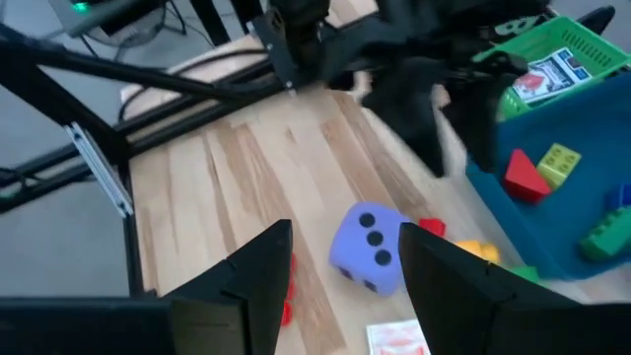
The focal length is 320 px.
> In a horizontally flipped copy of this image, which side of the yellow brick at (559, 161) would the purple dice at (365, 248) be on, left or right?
right
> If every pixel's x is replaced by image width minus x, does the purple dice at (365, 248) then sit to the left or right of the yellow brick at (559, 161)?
right
